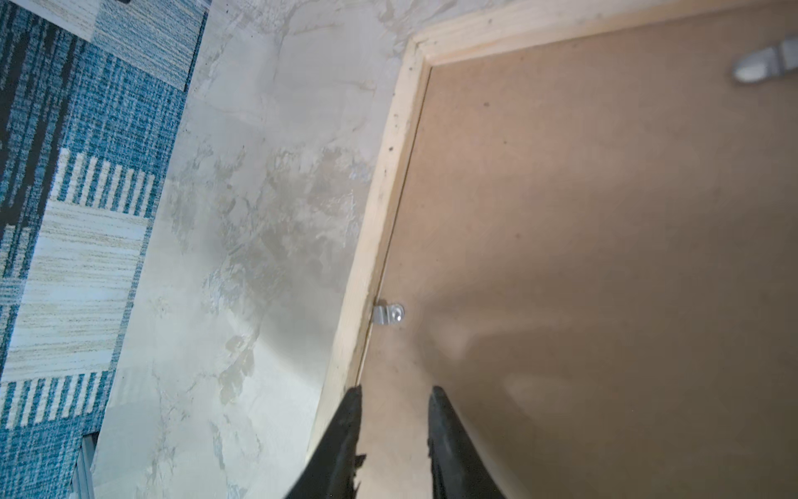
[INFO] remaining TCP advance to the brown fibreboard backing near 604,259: 1.7cm
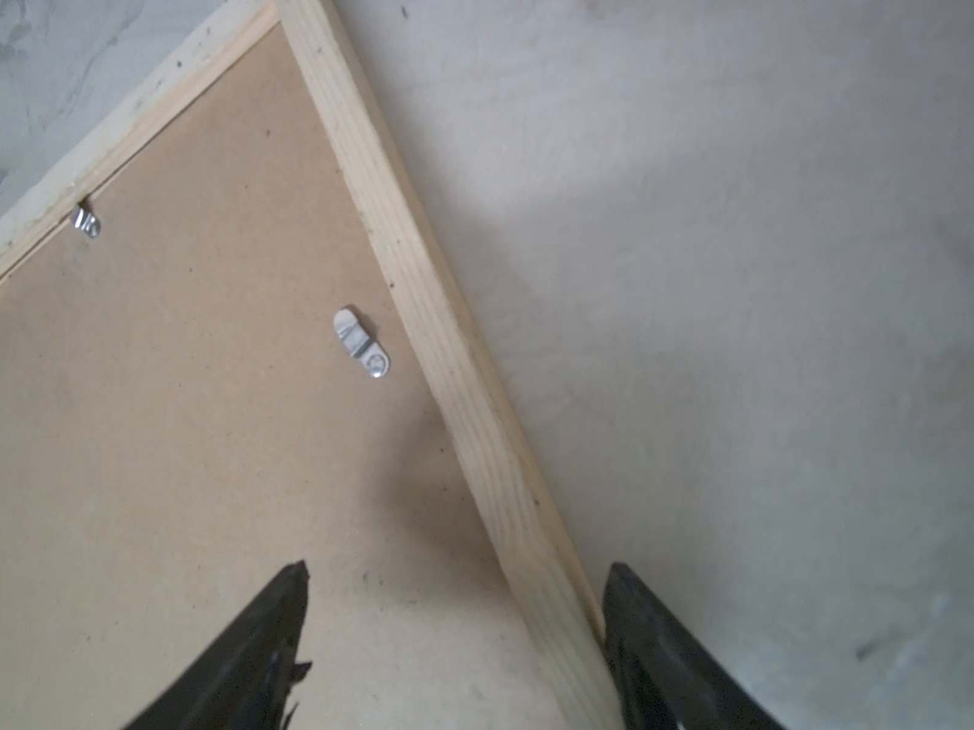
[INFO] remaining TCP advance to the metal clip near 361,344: 5.9cm
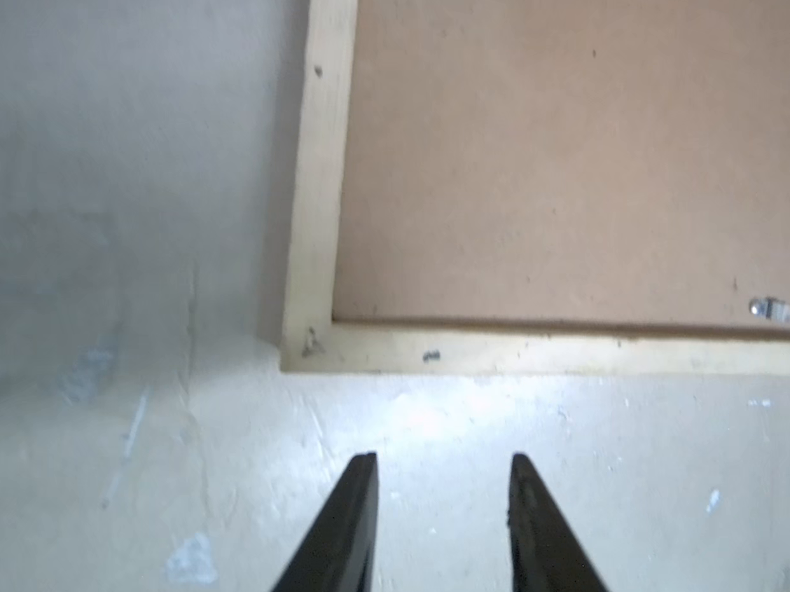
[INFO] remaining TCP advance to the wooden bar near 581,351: 7.4cm
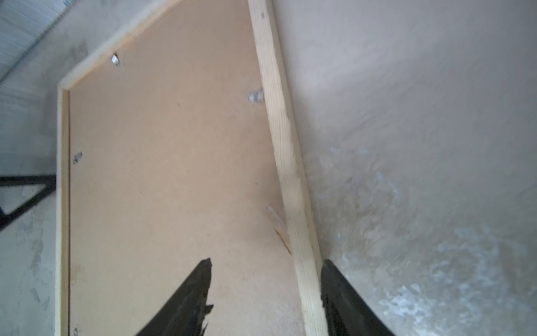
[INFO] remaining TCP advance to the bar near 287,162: 7.0cm
